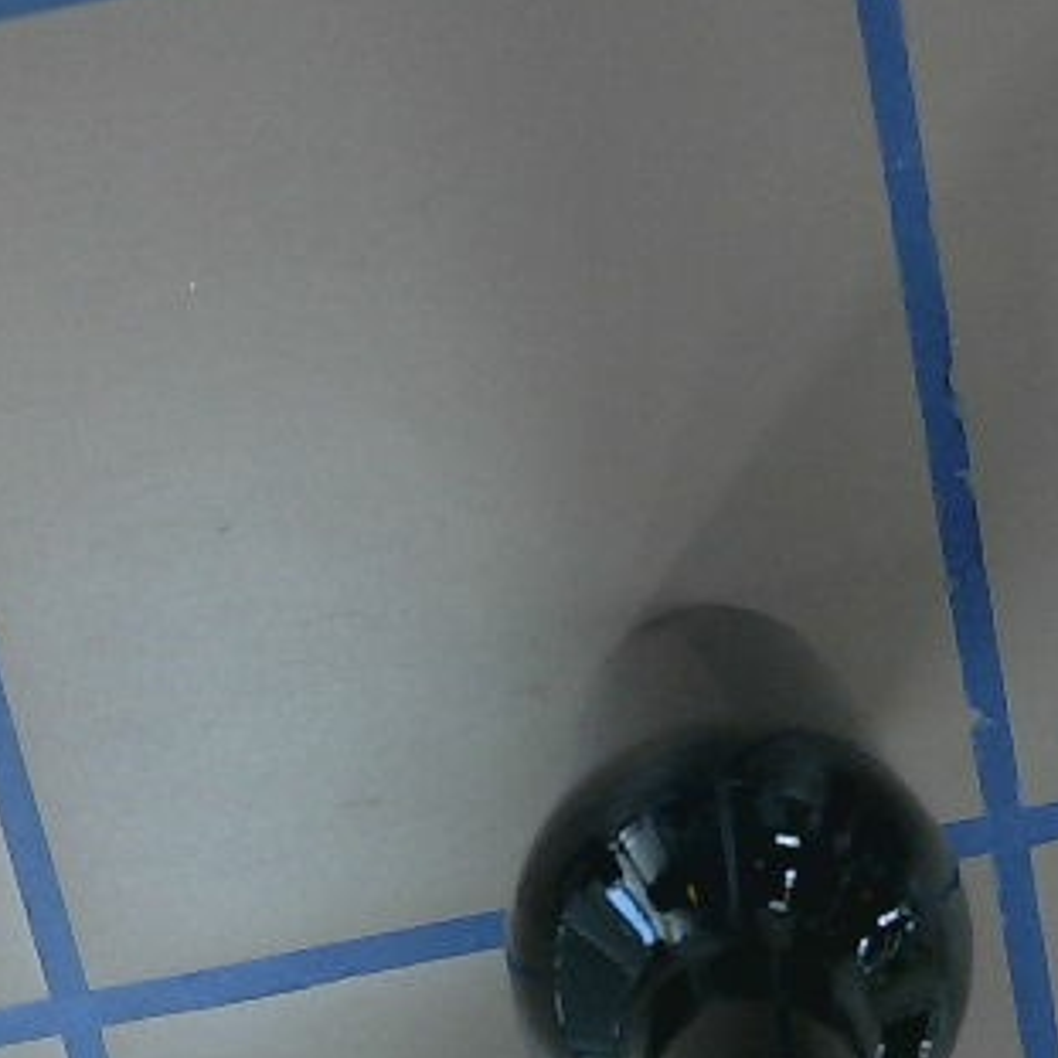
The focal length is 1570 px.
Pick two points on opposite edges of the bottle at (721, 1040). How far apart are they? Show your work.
Actual span ≈ 6.3 cm
Edge pixels: (532, 1040), (950, 1040)
Span in the image = 950 − 532 = 418 px
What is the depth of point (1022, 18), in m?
0.36
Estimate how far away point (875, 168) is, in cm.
36.3
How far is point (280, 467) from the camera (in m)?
0.37
